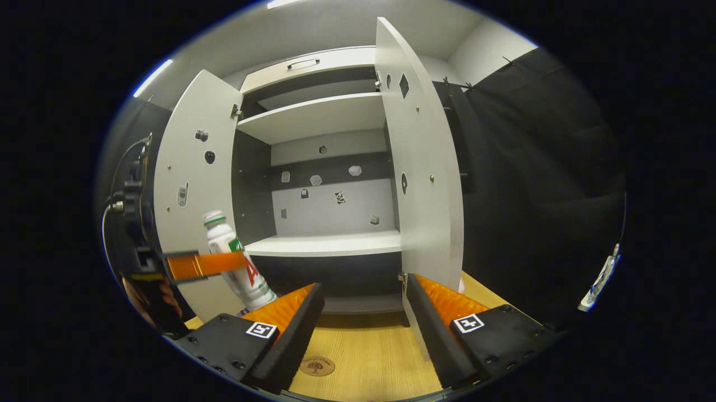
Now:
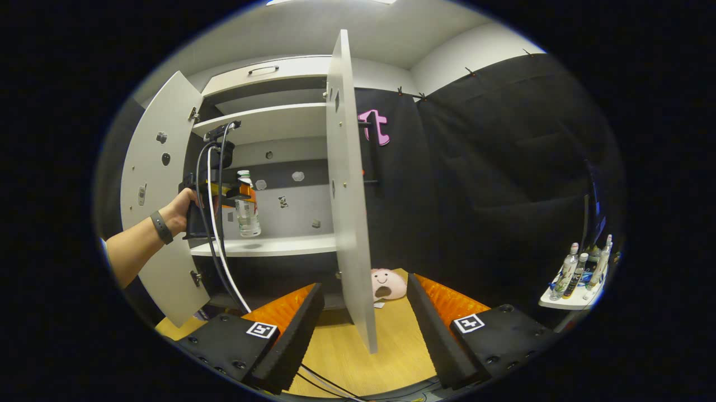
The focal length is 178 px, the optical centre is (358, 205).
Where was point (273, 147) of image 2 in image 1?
[326, 141]
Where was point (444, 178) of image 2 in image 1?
[502, 172]
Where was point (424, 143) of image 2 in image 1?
[480, 135]
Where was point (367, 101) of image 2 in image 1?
hidden
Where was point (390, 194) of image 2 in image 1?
hidden
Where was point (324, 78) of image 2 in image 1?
[372, 68]
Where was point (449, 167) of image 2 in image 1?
[507, 160]
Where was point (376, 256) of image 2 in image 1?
hidden
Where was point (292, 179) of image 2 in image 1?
[349, 174]
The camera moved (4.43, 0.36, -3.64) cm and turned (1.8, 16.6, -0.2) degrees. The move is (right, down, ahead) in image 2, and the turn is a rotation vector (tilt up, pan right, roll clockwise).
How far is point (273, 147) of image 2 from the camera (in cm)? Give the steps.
Match in image 1: (326, 141)
Lens distortion: too large to triangulate
Depth by eye ≈ 75.4 cm
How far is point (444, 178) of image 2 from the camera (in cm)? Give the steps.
Match in image 1: (502, 172)
Lens distortion: too large to triangulate
Depth by eye ≈ 108.0 cm
